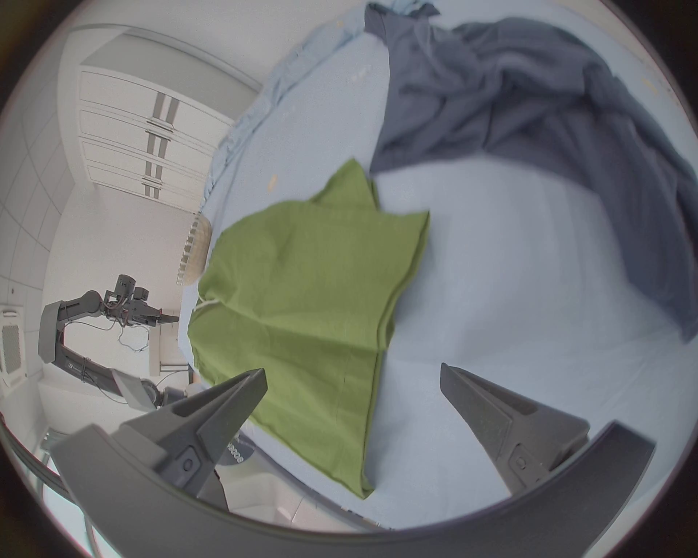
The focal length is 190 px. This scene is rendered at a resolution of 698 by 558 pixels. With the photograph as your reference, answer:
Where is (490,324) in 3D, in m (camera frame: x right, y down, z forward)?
(0.078, 0.024, 0.087)

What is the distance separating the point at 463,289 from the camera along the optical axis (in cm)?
9.9

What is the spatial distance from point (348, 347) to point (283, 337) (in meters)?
0.08

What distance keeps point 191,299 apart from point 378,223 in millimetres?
870

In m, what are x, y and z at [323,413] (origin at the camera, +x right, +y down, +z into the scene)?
(-0.018, 0.097, 0.119)

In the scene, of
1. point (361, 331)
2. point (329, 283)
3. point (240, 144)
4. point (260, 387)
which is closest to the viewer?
point (260, 387)

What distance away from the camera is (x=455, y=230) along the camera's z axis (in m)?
0.11

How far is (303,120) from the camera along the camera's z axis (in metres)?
0.29

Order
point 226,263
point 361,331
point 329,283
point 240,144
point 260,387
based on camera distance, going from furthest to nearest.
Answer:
point 240,144 → point 226,263 → point 329,283 → point 361,331 → point 260,387

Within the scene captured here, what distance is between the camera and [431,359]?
0.10 meters

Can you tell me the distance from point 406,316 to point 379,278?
31 millimetres

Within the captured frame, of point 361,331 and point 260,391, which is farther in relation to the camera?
point 361,331

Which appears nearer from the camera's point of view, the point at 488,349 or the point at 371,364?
the point at 488,349

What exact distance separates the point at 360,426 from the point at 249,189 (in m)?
0.48

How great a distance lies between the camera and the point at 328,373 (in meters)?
0.13

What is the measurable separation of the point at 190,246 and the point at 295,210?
0.47m

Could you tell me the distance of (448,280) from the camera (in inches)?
4.16

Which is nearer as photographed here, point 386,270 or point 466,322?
point 466,322

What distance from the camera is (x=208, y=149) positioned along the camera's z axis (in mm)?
1102

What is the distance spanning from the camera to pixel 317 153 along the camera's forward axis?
22.5cm

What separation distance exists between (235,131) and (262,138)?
41.6 centimetres

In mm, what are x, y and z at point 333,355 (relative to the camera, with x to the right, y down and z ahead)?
(-11, 58, 139)

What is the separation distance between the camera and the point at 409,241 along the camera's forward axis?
4.46 inches
